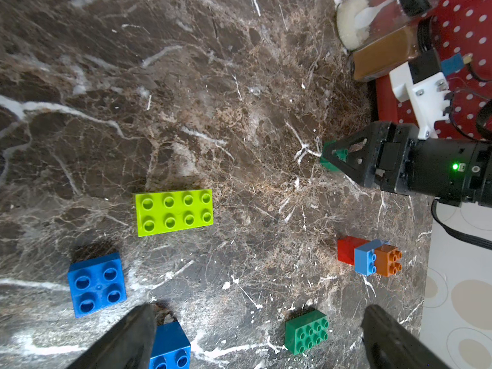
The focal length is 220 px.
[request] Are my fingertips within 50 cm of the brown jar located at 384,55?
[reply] Yes.
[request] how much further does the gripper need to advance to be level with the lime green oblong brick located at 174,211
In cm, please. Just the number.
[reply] 9.8
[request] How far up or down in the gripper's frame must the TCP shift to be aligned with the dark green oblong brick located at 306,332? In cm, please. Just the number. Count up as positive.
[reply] -19.9
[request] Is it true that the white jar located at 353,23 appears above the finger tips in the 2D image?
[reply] Yes.
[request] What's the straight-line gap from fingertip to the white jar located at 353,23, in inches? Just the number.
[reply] 15.1
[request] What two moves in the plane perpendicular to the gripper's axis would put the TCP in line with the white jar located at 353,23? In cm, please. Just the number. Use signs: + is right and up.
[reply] 14.2, 14.5
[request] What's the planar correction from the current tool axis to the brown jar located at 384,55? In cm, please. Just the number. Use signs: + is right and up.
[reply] 18.5, 10.7
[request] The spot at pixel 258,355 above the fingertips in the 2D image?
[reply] No.
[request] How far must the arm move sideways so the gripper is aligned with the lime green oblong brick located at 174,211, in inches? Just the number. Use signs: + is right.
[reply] -2.7
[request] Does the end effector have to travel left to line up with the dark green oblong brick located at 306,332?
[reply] No.
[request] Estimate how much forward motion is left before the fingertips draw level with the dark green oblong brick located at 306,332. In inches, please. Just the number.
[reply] 4.7
